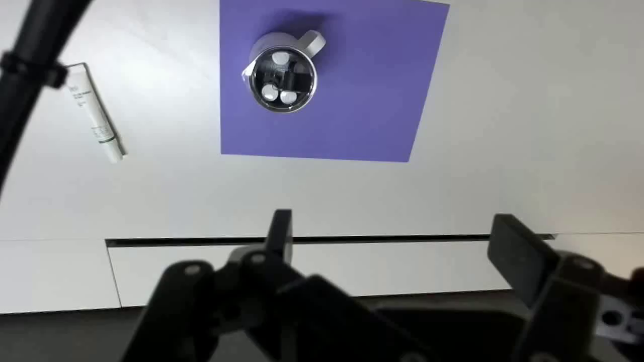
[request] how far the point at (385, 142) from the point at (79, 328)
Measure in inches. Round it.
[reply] 27 inches.
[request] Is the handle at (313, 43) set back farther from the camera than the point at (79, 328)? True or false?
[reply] False.
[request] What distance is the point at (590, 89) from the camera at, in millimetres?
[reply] 652 millimetres.
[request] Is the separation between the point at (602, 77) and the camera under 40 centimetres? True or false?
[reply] False.
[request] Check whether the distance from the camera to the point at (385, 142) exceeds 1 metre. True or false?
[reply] False.
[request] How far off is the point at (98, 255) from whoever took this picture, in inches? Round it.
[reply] 26 inches.
